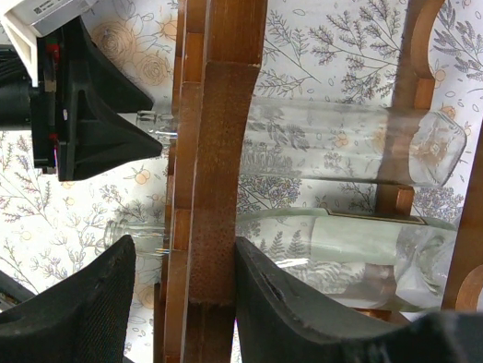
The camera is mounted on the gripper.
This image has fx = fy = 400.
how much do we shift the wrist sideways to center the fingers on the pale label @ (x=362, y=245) Right: 15.6 centimeters.
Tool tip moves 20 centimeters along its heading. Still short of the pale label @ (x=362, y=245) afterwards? Nope.
